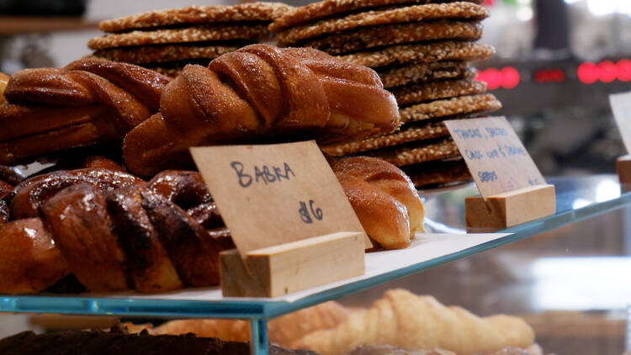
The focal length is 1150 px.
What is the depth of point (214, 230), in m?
0.567
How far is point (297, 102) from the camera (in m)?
0.607
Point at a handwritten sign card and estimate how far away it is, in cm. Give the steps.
Pixel: (275, 193)
Endpoints: (199, 170), (357, 219)
Size in pixels = sqrt((357 - 199)^2 + (219 - 170)^2) = 165 px
Actual size ≈ 8.1 cm
Depth = focal length * actual size / size in pixels = 1150 * 8.1 / 165 = 56.5 cm
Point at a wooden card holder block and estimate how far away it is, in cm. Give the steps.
Pixel: (293, 266)
Endpoints: (222, 279), (363, 251)
Size in pixels = sqrt((363 - 222)^2 + (279 - 251)^2) = 144 px
Actual size ≈ 6.7 cm
Depth = focal length * actual size / size in pixels = 1150 * 6.7 / 144 = 53.5 cm
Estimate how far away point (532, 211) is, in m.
0.749
